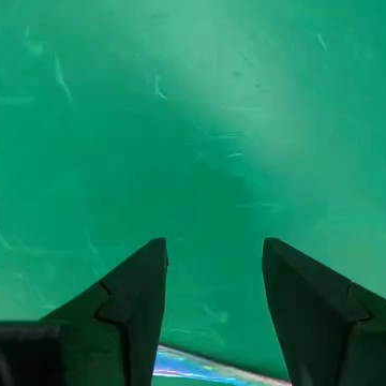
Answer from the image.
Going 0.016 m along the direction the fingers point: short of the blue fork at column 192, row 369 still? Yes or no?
Yes.
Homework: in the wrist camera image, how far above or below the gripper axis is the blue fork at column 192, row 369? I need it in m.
Down by 0.083 m.
